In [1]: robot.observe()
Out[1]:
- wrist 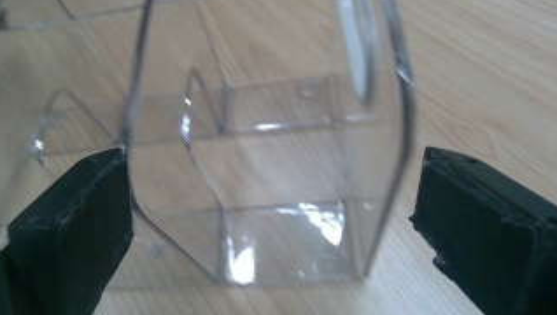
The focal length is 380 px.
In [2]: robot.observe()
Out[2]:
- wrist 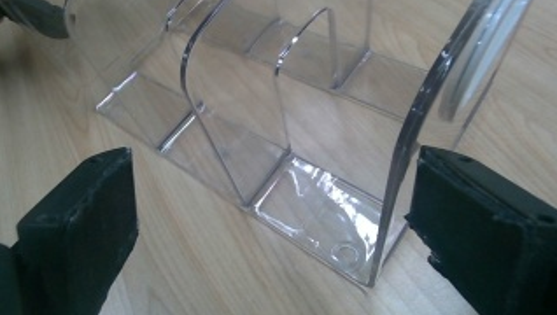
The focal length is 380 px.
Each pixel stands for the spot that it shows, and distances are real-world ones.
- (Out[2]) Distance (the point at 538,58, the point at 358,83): 109 millimetres
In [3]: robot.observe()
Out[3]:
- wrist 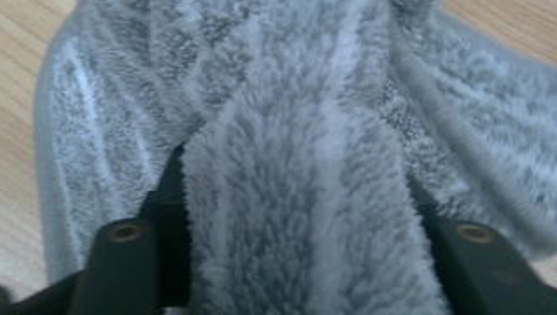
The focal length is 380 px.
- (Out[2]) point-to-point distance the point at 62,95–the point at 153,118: 98 millimetres
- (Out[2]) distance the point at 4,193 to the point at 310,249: 227 millimetres
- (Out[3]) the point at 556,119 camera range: 102 millimetres
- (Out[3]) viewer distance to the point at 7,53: 119 millimetres
